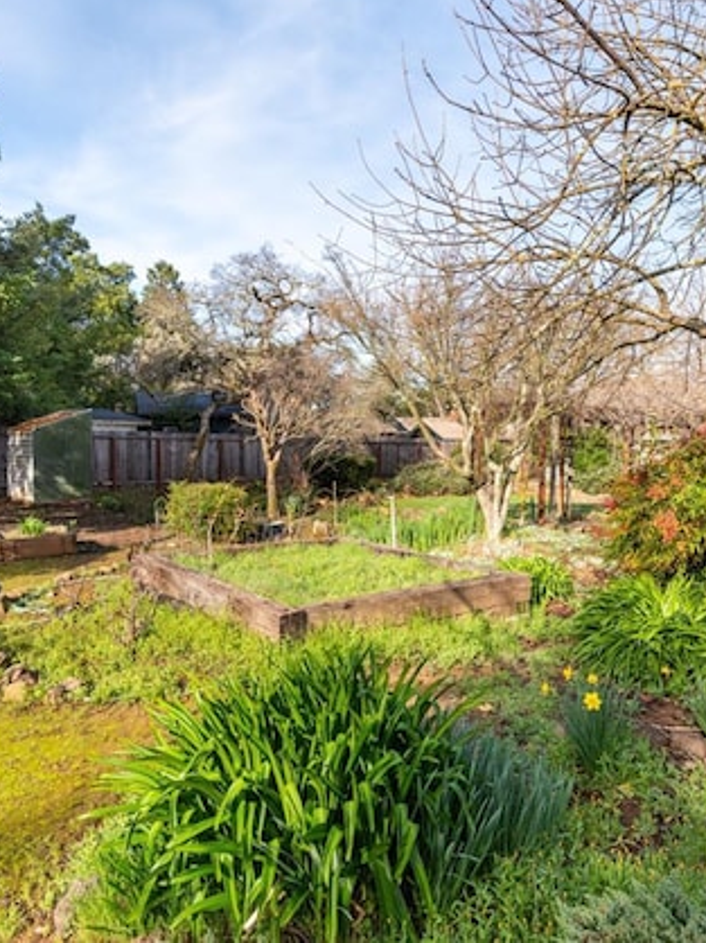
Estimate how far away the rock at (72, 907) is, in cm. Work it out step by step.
Opposite edges: (88, 875), (59, 936)
Physical size ≈ 22.6 cm
Size in pixels = √((88 - 59)² + (936 - 875)²) = 68 px
Focal length ≈ 650 px
Distance from the camera = focal length × physical size / size in pixels = 650 × 22.6 / 68 = 216.0 cm
